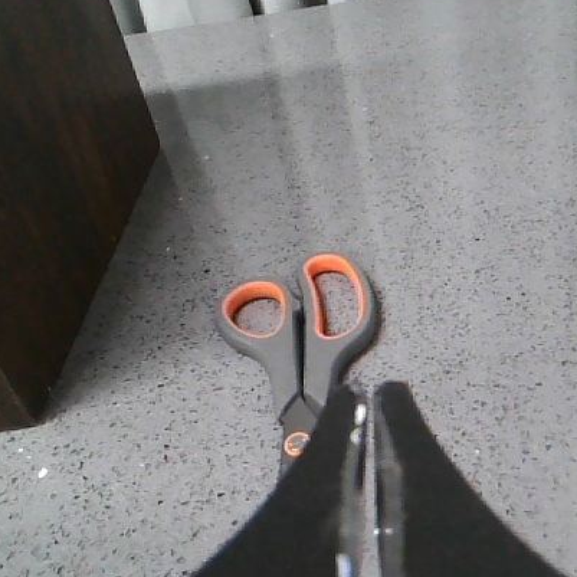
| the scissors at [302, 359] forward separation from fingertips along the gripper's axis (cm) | 18 |
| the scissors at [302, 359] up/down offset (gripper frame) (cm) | down 9 |
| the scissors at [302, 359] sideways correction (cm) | left 3 |
